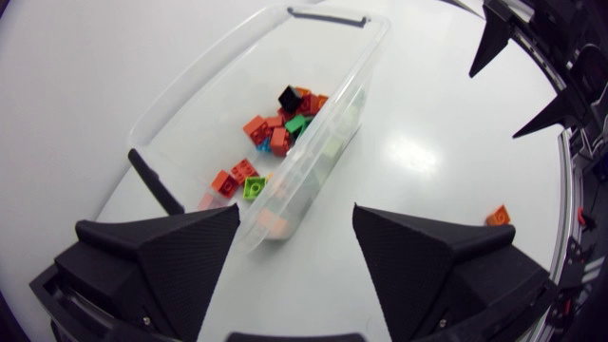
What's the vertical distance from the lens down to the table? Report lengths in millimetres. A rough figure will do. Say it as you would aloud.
two hundred eighty-six millimetres

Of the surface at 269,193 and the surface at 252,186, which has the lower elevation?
the surface at 252,186

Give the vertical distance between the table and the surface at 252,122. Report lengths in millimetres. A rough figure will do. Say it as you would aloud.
forty-eight millimetres

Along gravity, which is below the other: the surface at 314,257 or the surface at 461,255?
the surface at 314,257

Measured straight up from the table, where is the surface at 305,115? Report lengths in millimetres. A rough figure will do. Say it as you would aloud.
thirty-seven millimetres

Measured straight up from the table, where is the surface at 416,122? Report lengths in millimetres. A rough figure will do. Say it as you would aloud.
zero millimetres

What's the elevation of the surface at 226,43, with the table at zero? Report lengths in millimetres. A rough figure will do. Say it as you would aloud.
one hundred seventy-one millimetres

